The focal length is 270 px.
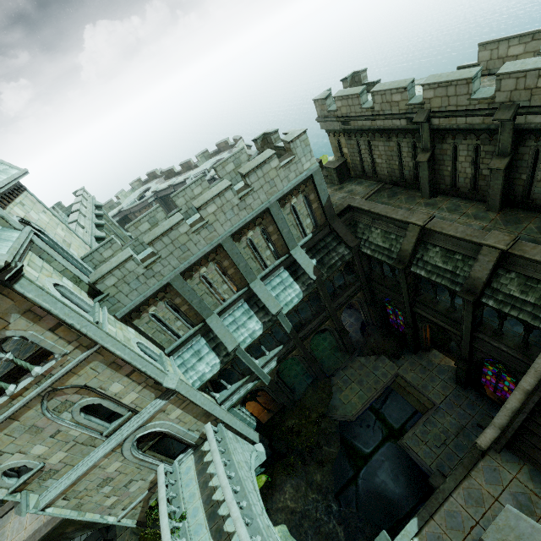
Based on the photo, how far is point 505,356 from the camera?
13055mm

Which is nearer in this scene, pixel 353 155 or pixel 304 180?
pixel 304 180

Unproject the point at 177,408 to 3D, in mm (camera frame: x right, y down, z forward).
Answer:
(-4724, 6989, 13680)

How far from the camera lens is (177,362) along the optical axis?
15.5 metres

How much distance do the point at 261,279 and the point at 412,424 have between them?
13633 millimetres

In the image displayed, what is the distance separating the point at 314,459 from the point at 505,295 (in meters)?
15.3

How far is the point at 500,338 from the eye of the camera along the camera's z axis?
1295 centimetres

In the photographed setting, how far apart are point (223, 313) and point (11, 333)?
9.20m

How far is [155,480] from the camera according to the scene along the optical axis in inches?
592

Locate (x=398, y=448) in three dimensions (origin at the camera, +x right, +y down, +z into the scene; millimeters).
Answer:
(8063, 11203, 17031)

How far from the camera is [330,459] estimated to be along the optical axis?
18062 mm

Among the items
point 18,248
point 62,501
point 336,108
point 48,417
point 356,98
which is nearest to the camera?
point 18,248

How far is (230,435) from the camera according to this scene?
15.9 meters

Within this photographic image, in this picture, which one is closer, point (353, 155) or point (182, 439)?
point (182, 439)

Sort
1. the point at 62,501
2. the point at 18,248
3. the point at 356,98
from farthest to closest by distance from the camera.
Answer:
the point at 356,98 > the point at 62,501 > the point at 18,248

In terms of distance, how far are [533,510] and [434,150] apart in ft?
50.3

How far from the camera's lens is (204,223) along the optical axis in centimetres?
1305

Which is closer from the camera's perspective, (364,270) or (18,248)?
(18,248)

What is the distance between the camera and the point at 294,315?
2041 centimetres

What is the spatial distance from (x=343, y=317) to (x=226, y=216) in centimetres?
1584

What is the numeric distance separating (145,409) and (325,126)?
2067 cm

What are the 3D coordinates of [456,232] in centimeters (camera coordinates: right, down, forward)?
(855, -173, 1247)

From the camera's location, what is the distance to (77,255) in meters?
14.2
